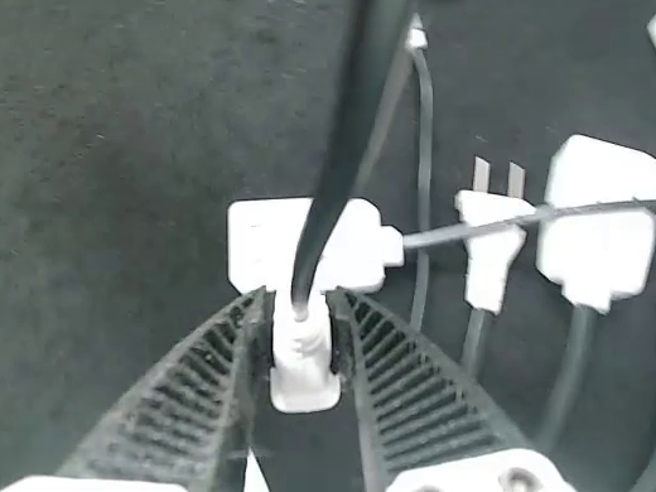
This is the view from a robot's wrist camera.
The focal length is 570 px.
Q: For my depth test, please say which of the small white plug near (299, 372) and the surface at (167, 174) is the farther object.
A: The surface at (167, 174) is more distant.
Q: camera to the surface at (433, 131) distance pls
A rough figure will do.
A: Estimated at 22 cm.
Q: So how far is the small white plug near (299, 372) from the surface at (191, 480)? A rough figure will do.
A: Just about 5 cm.
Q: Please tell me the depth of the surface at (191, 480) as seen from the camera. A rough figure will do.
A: Estimated at 8 cm.
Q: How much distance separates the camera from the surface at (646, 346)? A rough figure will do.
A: Approximately 20 cm.
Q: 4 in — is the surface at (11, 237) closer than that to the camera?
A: No
